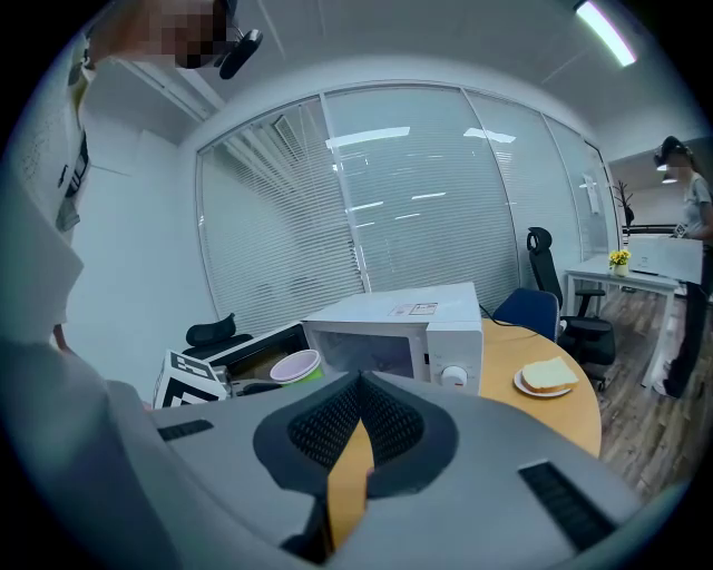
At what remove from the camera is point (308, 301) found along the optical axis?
3.434 ft

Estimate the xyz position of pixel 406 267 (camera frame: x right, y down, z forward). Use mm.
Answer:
(288, -103, 1003)

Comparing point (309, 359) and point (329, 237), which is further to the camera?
point (329, 237)

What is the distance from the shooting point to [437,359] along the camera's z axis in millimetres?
247

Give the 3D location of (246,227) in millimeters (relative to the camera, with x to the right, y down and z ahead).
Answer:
(-770, -391, 994)

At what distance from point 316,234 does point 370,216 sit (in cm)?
34.3

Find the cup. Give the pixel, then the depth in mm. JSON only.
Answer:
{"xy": [295, 365], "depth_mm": 235}

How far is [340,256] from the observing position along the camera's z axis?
3.299 ft

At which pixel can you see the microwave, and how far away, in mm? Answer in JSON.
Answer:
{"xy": [400, 328], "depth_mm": 300}

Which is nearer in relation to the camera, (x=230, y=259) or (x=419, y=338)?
(x=419, y=338)

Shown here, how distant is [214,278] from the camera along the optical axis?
1047 millimetres

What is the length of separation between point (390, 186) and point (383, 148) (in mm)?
280

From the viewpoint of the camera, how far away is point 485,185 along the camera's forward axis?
91.8 cm

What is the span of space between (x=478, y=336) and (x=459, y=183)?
45.65 inches

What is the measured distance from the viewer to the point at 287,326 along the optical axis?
45.0 centimetres

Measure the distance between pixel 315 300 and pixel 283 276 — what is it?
261mm

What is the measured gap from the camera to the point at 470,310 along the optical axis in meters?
0.273

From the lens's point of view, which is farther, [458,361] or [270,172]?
[270,172]

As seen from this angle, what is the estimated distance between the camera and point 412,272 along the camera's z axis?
1006mm
